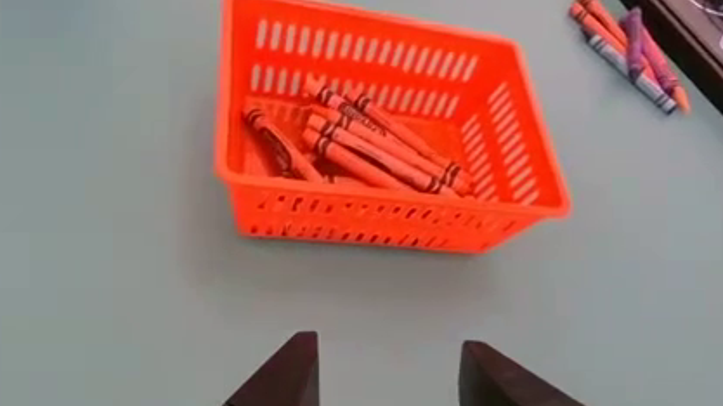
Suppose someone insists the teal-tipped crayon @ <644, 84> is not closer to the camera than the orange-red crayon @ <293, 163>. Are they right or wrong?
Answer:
Right
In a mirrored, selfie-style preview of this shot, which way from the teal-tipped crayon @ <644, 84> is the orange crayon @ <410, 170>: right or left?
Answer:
Right
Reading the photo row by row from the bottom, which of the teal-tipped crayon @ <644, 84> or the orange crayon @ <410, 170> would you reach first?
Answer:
The orange crayon
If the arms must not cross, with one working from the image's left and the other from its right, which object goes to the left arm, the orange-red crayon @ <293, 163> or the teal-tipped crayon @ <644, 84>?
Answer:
The orange-red crayon
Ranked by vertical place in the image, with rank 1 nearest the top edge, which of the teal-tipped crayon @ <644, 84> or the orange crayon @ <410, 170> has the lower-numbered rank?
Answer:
The teal-tipped crayon
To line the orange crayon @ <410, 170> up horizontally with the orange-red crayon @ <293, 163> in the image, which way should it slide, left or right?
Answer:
Left
